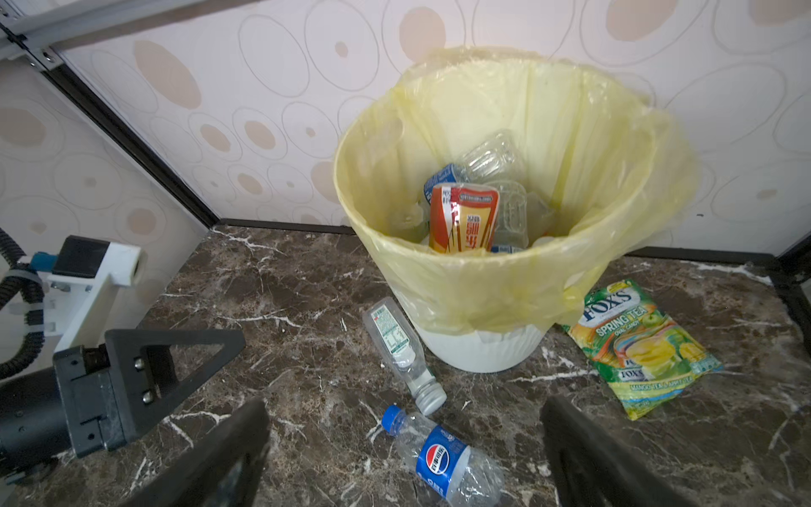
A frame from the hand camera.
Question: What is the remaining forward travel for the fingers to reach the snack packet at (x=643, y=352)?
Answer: 0.200 m

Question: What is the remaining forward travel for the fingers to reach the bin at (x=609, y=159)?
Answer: 0.203 m

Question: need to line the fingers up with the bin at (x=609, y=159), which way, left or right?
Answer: right

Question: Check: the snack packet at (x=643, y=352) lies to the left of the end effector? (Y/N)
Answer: N

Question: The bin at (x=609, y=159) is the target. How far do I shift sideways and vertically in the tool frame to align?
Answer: right 0.190 m and up 0.041 m

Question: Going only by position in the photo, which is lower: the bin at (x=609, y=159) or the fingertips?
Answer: the fingertips

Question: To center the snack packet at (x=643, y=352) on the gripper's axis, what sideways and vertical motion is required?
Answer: right 0.305 m and down 0.182 m

